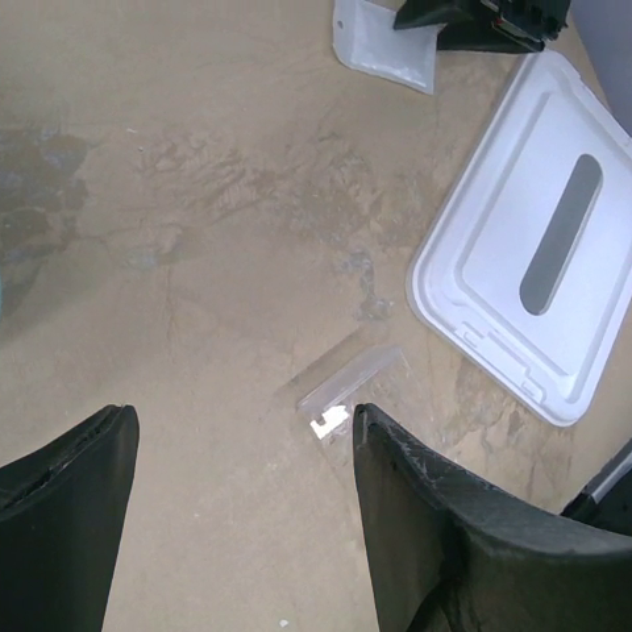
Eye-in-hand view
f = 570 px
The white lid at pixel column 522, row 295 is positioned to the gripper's right.
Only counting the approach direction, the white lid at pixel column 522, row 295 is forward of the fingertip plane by 10 inches.
